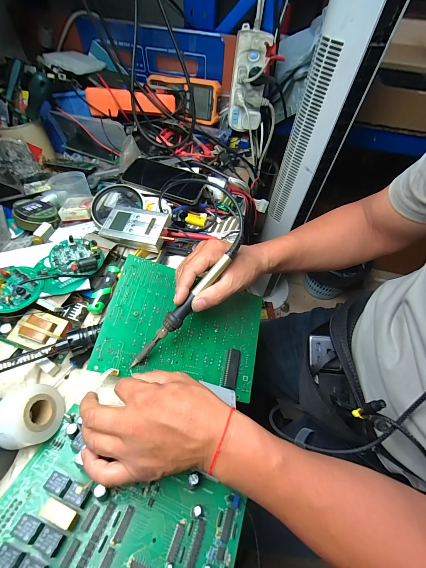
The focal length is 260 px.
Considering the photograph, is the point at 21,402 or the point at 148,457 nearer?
the point at 148,457

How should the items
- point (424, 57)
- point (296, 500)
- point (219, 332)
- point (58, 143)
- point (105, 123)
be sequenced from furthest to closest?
1. point (424, 57)
2. point (58, 143)
3. point (105, 123)
4. point (219, 332)
5. point (296, 500)

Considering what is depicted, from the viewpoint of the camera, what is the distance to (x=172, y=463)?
0.762ft

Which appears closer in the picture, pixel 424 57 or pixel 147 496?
pixel 147 496

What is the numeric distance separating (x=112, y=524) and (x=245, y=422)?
0.527 ft

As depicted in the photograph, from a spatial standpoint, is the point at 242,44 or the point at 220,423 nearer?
the point at 220,423

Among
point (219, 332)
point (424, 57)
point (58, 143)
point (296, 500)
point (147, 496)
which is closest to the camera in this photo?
point (296, 500)

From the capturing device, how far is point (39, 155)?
55.2 cm

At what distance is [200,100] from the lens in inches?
24.12

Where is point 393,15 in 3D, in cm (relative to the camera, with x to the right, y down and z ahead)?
(30.9, -45.9, 44.0)

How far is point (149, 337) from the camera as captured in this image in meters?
0.341

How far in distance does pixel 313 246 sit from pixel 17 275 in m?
0.425

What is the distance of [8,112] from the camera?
0.484m

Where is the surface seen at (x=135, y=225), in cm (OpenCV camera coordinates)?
(-12.9, -9.7, 42.7)

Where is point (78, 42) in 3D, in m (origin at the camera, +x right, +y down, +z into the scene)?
(-0.303, -0.545, 0.580)

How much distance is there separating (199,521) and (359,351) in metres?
0.283

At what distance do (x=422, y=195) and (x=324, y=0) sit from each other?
1.040m

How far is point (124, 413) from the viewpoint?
23.6 centimetres

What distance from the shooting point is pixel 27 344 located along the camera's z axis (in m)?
0.330

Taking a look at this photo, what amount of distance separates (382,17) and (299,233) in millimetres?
418

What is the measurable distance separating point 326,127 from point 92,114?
0.515 meters

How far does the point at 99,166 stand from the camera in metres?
0.571

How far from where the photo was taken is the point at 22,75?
0.485 metres
